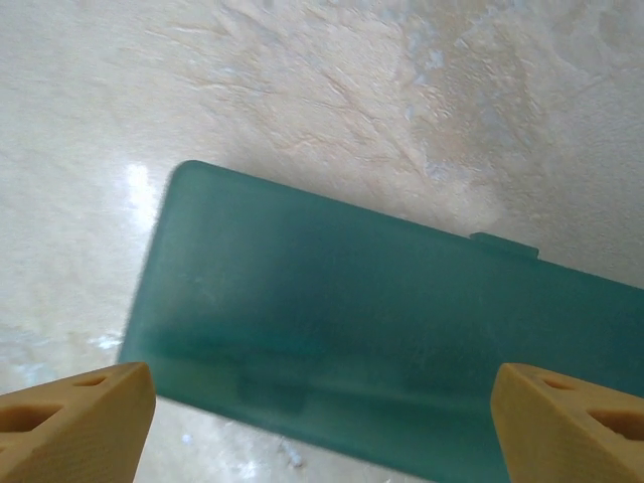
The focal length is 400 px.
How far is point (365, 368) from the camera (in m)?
0.113
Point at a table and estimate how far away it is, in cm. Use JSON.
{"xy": [331, 91], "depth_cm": 13.4}
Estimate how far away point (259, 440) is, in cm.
13.5
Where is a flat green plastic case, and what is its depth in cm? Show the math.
Location: (351, 332)
Endpoints: (357, 458), (423, 227)
Size in pixels = √((423 - 357)² + (458 - 227)²) = 240 px
True size ≈ 7.0 cm
Depth = focal length · true size / size in pixels = 400 · 7.0 / 240 = 11.7 cm
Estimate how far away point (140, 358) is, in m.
0.111
